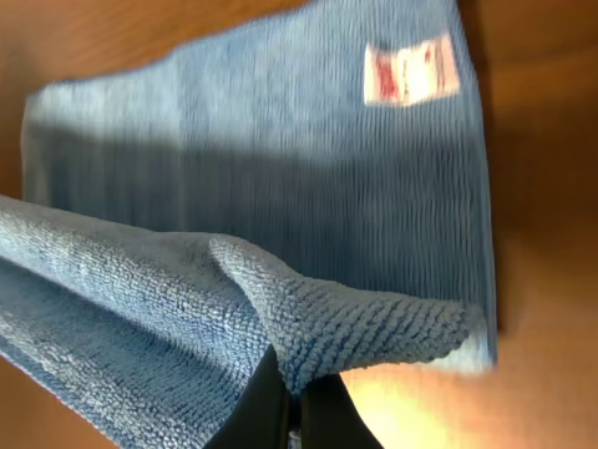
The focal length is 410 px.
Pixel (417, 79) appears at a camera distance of 156 mm.
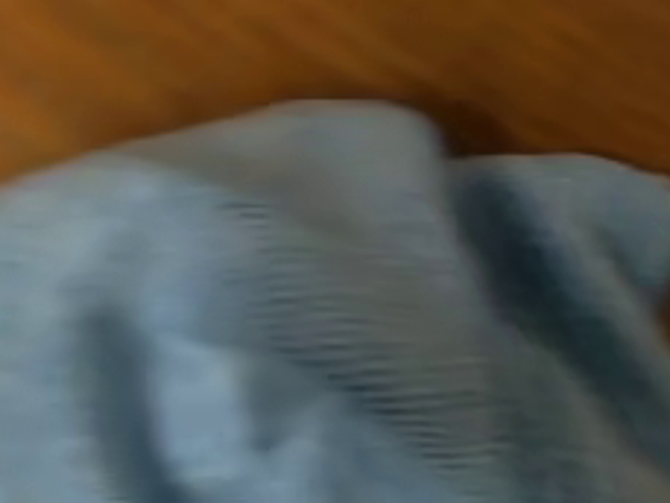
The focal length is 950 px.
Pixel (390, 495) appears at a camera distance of 177 mm.
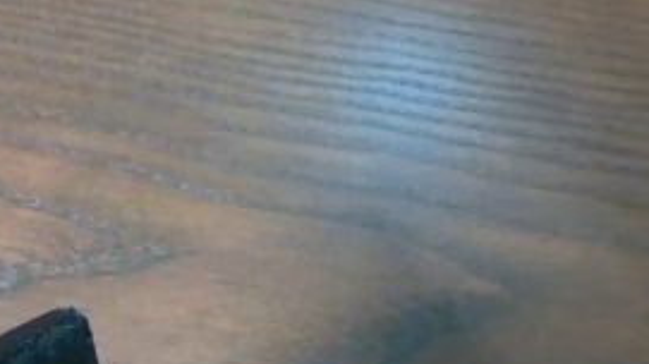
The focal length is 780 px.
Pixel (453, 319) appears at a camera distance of 187 mm.
